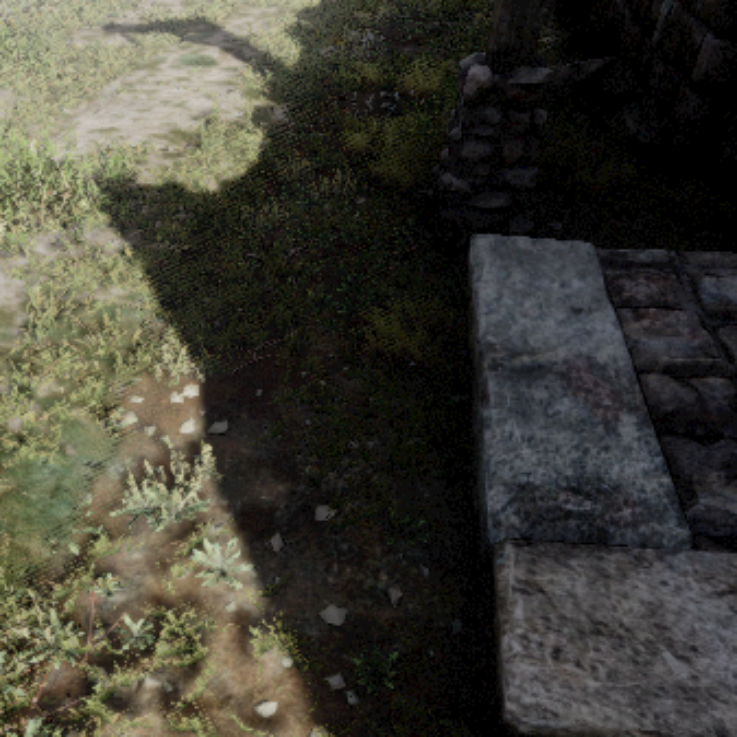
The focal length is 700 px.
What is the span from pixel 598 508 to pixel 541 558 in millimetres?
378

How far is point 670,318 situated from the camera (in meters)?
4.11

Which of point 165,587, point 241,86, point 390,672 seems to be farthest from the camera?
point 241,86

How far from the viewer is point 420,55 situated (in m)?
9.69

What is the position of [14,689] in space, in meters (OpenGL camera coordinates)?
(-1.50, -1.37, -2.67)

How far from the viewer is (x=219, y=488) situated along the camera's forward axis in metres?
3.75

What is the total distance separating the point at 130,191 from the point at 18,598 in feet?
12.1

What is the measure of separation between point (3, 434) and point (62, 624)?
1.24 meters

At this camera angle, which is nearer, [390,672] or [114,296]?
[390,672]

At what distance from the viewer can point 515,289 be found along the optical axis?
413 cm

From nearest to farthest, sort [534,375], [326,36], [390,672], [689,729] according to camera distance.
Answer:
[689,729]
[390,672]
[534,375]
[326,36]

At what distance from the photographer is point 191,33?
9.76 meters

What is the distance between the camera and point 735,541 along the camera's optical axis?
2.88 metres

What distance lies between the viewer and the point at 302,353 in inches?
185

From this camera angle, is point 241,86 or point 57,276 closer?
point 57,276

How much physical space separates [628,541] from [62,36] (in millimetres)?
9741

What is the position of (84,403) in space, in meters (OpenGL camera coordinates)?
(-1.72, -0.22, -3.99)

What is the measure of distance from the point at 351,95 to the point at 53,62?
351 cm

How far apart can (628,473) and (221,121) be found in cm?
559

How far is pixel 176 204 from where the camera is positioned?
18.8ft

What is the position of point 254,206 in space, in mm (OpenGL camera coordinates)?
(-1041, 1395, -6249)

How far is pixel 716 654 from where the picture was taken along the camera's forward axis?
2.38 metres
